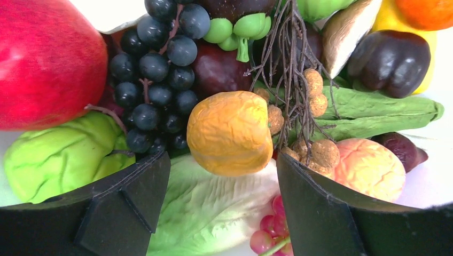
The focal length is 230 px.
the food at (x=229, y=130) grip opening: 5.3 cm
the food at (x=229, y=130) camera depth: 13.9 cm
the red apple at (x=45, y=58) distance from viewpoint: 9.7 cm
